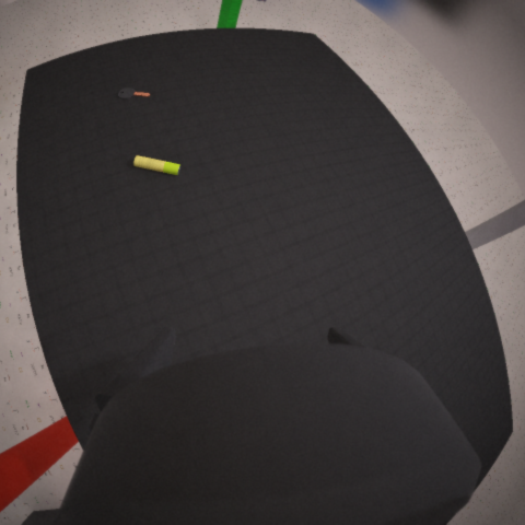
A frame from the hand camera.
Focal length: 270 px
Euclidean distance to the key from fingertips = 306 millimeters
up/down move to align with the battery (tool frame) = up 71 millimeters
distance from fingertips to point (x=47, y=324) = 177 millimeters
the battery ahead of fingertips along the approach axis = 156 millimeters
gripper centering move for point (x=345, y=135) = right 139 millimeters, then up 119 millimeters
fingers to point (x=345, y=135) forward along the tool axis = 254 millimeters
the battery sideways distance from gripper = left 78 millimeters
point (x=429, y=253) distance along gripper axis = 175 millimeters
